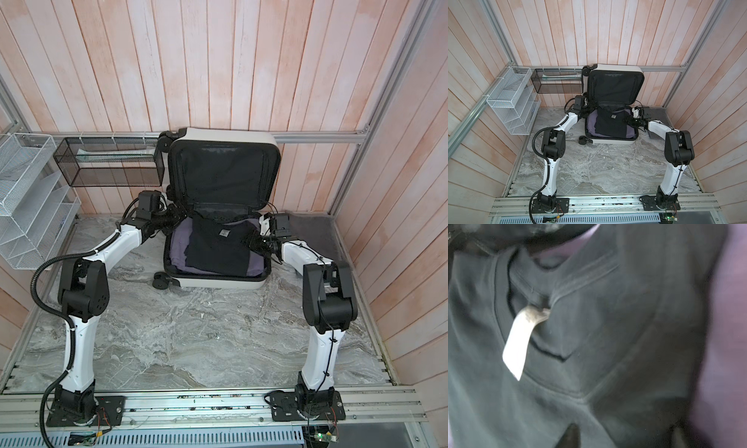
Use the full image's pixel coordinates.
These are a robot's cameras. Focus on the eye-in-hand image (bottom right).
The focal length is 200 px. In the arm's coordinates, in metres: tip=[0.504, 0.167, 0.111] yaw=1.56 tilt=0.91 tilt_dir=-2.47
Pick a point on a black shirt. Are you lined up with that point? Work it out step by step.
Black shirt: pixel (612, 327)
Going straight down, the gripper lands at: (619, 433)
Gap right in the image ≈ 0.003 m
Gap up in the image ≈ 0.045 m
Image right, in the arm's axes = (cos(yaw), sin(yaw)) = (cos(1.56), sin(1.56)) = (0.011, 1.000)
Image up, in the arm's axes = (-sin(yaw), cos(yaw)) = (-1.000, 0.011)
Move = gap right · image right + gap up · image up = 0.003 · (0.011, 1.000) + 0.045 · (-1.000, 0.011) = (-0.045, 0.003) m
Goal = tip + move = (0.504, 0.167) + (-0.045, 0.003) = (0.459, 0.170) m
Distance to move = √((-0.045)² + 0.003²) = 0.045 m
Lined up (within 0.02 m)? 0.045 ≥ 0.02, so no
